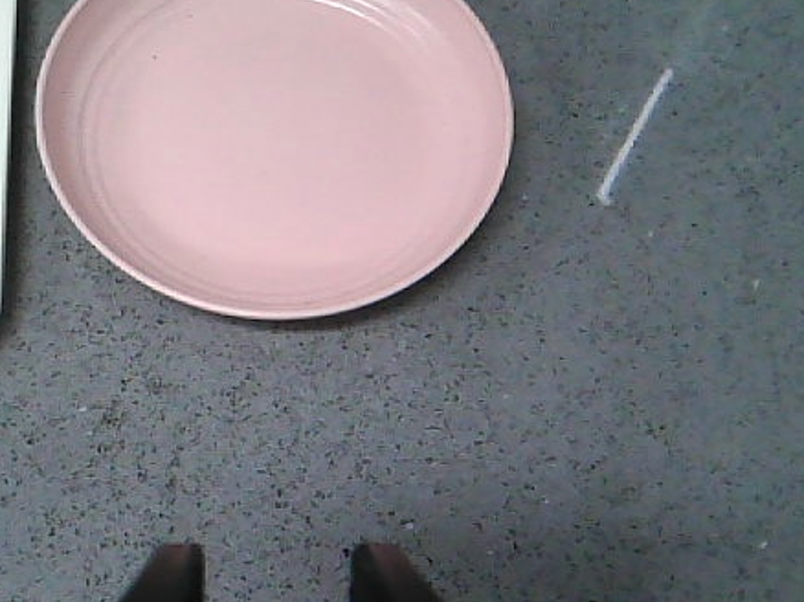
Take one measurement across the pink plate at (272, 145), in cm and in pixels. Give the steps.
True size ≈ 19.3 cm
Edge pixels: (39, 145), (509, 145)
Size in pixels = 509 - 39 = 470 px
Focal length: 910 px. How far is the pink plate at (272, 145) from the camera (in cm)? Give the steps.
Depth = focal length × true size / size in pixels = 910 × 19.3 / 470 = 37.4 cm
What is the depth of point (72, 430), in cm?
35.7
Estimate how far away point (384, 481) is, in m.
0.353
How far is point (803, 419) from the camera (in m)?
0.367
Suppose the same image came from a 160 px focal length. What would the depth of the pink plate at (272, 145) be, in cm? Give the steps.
Depth = focal length × true size / size in pixels = 160 × 19.3 / 470 = 6.6 cm
